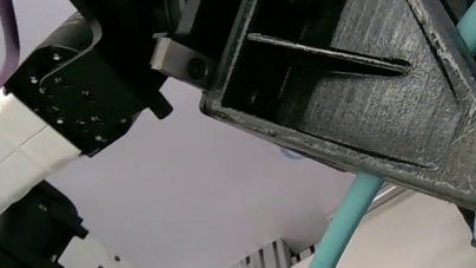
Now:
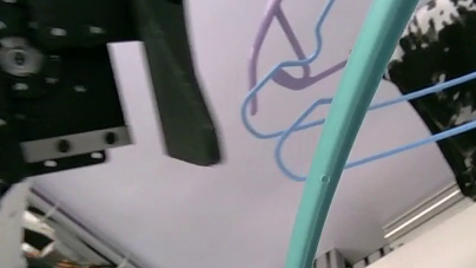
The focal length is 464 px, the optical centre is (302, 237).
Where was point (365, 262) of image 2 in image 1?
[311, 250]
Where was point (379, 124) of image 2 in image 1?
hidden
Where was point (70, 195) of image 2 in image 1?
hidden
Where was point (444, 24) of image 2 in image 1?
hidden
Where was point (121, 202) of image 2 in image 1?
[70, 186]
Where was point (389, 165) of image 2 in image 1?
hidden
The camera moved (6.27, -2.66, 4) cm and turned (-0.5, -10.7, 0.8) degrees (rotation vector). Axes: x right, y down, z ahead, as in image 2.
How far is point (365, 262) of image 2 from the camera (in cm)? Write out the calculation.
Match in image 1: (311, 250)
Lens distortion: small
Without the rotation = (311, 250) rotated by (0.5, 10.7, -0.8) degrees = (399, 245)
Shift in x = 399 - 365 = 34 px
Pixels from centre = 399 - 302 = 97 px
Depth = (focal length * move right - pixels from centre * move ahead) / shift = (464 * 6.27 - 97 * 4) / 34 = (2909.28 - 388) / 34 = 2521.28 / 34 = 74.2 cm
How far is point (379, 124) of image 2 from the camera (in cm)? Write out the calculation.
Match in image 1: hidden, so can't triangulate
Depth ≈ 66.5 cm
